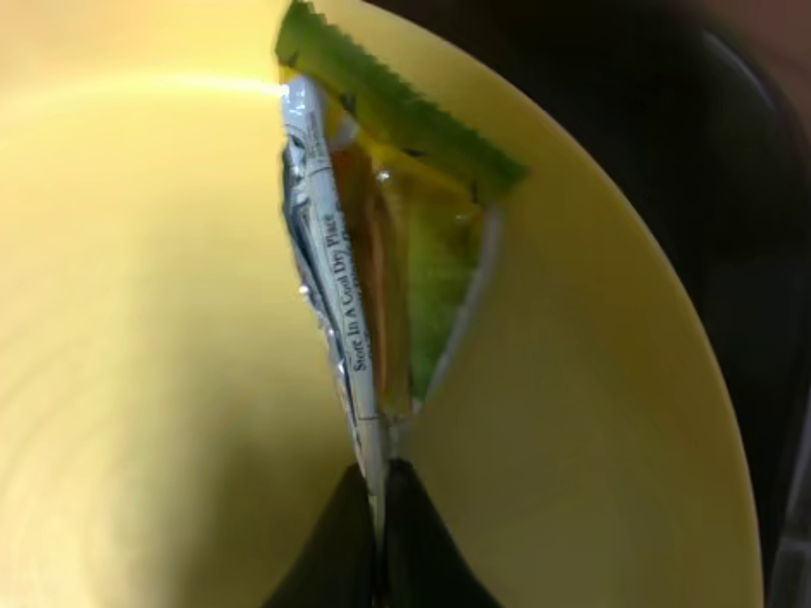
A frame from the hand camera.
[INFO] green-orange-yellow snack wrapper visible: true
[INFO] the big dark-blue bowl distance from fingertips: not in view
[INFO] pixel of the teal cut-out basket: not in view
